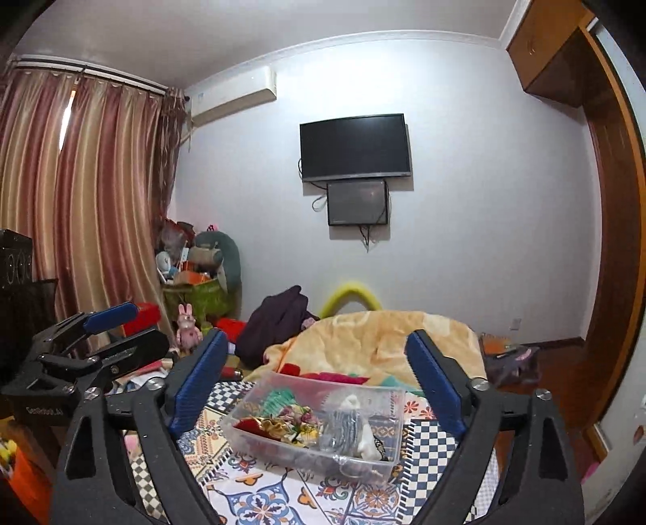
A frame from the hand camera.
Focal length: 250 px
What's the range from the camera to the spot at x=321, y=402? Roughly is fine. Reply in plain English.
Relative to the camera, the spot at x=321, y=402 sits at a depth of 418 mm.
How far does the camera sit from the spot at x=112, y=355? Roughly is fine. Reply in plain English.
The spot at x=112, y=355 has a depth from the camera of 86 mm.
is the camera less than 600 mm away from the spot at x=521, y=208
No
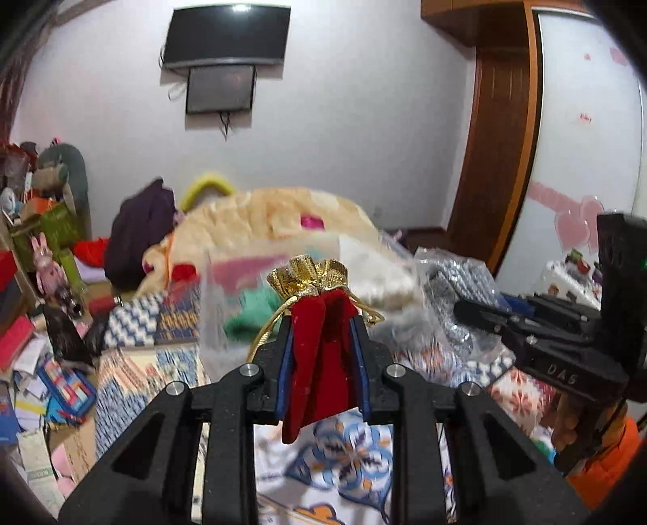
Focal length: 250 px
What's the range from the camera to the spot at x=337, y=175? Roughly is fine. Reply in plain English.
Relative to the camera, the spot at x=337, y=175 sits at a depth of 1710 mm.
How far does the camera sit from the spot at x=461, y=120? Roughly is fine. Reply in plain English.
The spot at x=461, y=120 has a depth from the camera of 1827 mm.
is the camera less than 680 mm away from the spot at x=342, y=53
No
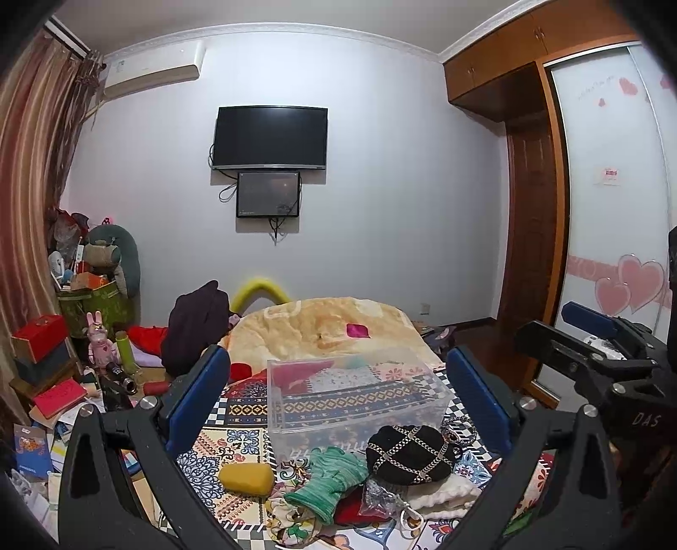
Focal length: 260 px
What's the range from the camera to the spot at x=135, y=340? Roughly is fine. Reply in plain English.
Relative to the camera, the spot at x=135, y=340 sits at a depth of 883 mm.
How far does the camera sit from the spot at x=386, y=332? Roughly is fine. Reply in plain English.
The spot at x=386, y=332 has a depth from the camera of 959 mm.
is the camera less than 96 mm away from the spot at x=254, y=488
No
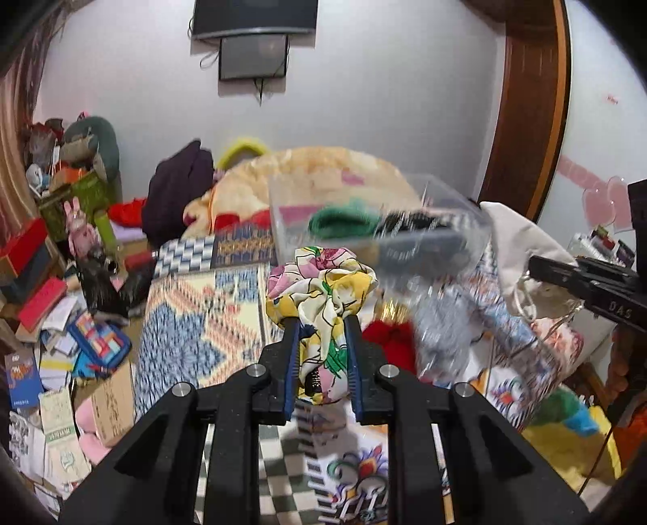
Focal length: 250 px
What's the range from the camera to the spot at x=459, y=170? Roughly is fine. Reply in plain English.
Relative to the camera, the spot at x=459, y=170 sits at a depth of 1966 mm.
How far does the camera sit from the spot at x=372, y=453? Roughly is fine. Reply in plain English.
The spot at x=372, y=453 has a depth from the camera of 135 mm.
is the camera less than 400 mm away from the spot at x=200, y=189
No
